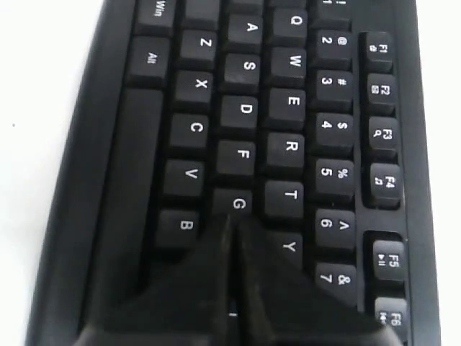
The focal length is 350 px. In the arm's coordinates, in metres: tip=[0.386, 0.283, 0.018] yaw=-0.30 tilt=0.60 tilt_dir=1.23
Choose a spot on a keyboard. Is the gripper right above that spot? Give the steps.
Keyboard: pixel (276, 111)
Where the gripper would land: (233, 256)
Offset right in the picture ≈ 0.016 m
Offset up in the picture ≈ 0.056 m
Picture right, in the arm's axes = (cos(yaw), sin(yaw)) = (cos(-0.30), sin(-0.30)) = (0.955, -0.296)
Picture up, in the arm's axes = (-sin(yaw), cos(yaw)) = (0.296, 0.955)
Move = offset right × picture right + offset up × picture up = 0.016 × (0.955, -0.296) + 0.056 × (0.296, 0.955) = (0.032, 0.049) m
New position = tip + move = (0.386, 0.283) + (0.032, 0.049) = (0.418, 0.332) m
Length of the move = √(0.032² + 0.049²) = 0.059 m
Lined up (within 0.02 m)? 0.059 ≥ 0.02, so no
